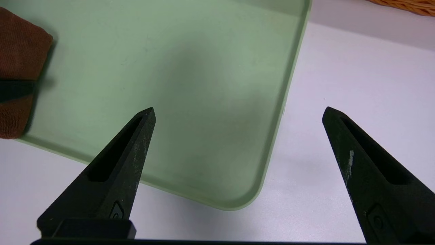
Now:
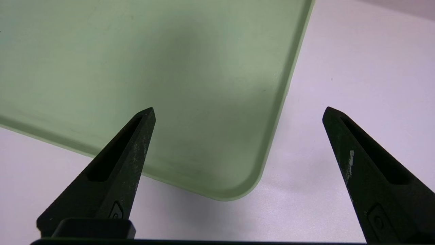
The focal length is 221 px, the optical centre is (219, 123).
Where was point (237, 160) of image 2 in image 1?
[239, 172]
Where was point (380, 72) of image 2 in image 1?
[369, 90]
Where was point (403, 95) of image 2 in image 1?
[392, 110]
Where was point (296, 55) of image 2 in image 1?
[291, 76]
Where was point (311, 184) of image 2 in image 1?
[309, 194]
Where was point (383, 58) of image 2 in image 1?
[371, 77]
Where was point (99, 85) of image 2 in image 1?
[114, 105]
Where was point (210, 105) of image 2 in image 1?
[214, 122]
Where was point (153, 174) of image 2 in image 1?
[161, 186]
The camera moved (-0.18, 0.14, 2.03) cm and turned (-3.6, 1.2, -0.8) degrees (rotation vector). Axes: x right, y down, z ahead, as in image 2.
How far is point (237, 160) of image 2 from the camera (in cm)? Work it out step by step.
In image 1: (239, 172)
Lens distortion: small
With the camera's turn undone = (239, 172) rotated by (3.6, -1.2, 0.8) degrees = (234, 158)
Disparity in x = 234 − 237 = -3 px, too small to triangulate
Depth by eye ≈ 20.9 cm
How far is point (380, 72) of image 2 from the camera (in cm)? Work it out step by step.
In image 1: (369, 90)
Lens distortion: small
With the camera's turn undone = (369, 90) rotated by (3.6, -1.2, 0.8) degrees = (364, 78)
Disparity in x = 364 − 380 = -16 px
Pixels from centre = 364 − 219 = 145 px
Depth = (focal length × move right − pixels from centre × move ahead) / disparity = (221 × (-0.18) − 145 × 2.03) / (-16) = (-39.78 − 294.35) / (-16) = -334.13 / (-16) = 20.9 cm
